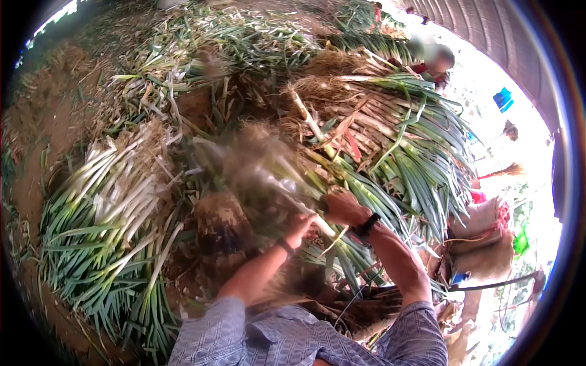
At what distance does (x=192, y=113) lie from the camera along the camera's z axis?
0.972 m

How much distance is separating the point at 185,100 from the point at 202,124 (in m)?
0.266

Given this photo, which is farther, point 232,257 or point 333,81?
point 333,81

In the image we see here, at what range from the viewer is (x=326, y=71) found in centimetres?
74.7

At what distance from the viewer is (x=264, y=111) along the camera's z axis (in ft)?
3.621

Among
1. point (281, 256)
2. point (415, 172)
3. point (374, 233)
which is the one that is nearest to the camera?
point (374, 233)

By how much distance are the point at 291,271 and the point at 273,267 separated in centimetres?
47.1

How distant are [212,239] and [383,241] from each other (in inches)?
14.55

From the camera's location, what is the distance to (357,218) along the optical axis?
39.4 centimetres

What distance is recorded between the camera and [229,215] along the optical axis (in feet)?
1.276

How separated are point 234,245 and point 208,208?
0.335ft

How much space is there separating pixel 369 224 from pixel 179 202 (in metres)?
0.753

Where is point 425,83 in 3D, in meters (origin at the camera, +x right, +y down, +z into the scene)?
(0.704, -0.449, 0.626)

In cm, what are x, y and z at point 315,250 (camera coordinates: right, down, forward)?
(16.5, 35.4, 83.1)

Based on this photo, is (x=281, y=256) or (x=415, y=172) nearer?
(x=281, y=256)

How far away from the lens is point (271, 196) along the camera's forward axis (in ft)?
2.710

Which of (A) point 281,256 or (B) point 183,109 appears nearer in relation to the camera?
(A) point 281,256

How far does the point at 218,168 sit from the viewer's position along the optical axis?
2.767 ft

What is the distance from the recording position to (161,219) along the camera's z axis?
2.281 feet

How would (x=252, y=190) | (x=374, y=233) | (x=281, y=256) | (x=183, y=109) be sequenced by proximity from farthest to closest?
(x=183, y=109) > (x=252, y=190) > (x=281, y=256) > (x=374, y=233)

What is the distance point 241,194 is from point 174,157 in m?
0.394

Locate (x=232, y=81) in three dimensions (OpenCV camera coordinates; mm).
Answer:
(-320, -628, 1109)

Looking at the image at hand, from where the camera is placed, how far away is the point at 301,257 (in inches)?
31.49
